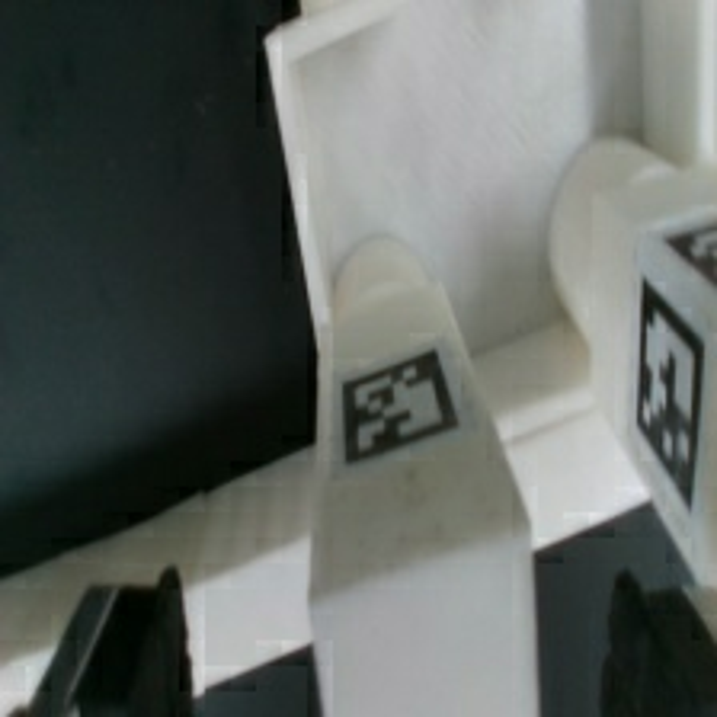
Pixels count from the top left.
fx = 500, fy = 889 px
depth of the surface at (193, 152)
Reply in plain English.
Roughly 5.7 inches.

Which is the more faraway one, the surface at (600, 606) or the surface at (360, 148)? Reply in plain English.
The farther one is the surface at (600, 606).

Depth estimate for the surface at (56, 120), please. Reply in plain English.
The camera is 5.5 inches from the surface at (56, 120).

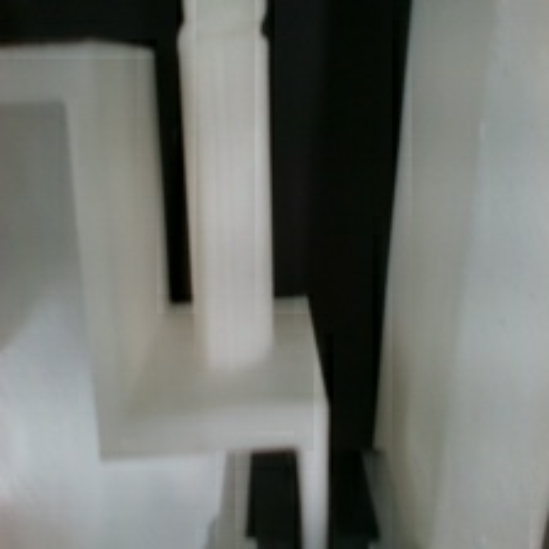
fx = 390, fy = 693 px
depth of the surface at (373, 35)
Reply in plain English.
Roughly 3.2 inches.

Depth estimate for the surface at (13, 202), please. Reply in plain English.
The camera is 2.8 inches from the surface at (13, 202).

